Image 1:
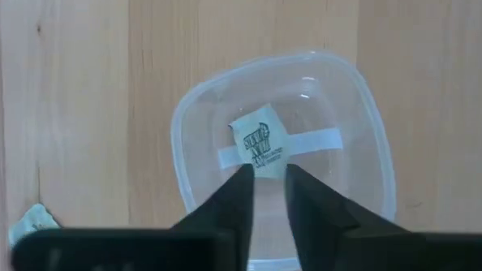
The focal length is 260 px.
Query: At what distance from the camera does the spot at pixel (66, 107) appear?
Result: I'd estimate 17.8 centimeters.
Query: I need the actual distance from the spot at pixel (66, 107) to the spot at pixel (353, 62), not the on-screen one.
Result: 18.7 centimeters or so.
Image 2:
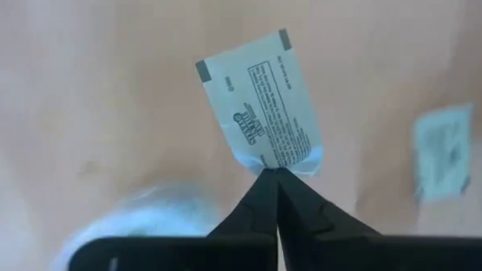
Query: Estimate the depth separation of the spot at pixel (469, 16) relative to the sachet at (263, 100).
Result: 3.9 centimeters, approximately.
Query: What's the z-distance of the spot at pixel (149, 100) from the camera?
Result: I'd say 15.9 centimeters.
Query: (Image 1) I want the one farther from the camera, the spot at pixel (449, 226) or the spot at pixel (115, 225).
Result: The spot at pixel (115, 225), I'd say.
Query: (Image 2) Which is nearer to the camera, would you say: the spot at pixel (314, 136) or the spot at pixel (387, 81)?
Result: Looks like the spot at pixel (314, 136).
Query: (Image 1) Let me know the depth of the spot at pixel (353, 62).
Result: I'd estimate 15.2 centimeters.
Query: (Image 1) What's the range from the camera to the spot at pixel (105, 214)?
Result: 18.1 centimeters from the camera.
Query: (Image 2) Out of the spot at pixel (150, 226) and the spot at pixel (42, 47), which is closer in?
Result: The spot at pixel (42, 47) is nearer.
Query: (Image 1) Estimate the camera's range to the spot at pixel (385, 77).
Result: 15.0 centimeters, roughly.
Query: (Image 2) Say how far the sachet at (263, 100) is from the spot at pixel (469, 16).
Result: Close to 13.0 centimeters.
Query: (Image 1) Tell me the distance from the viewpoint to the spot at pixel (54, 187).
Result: Close to 18.4 centimeters.
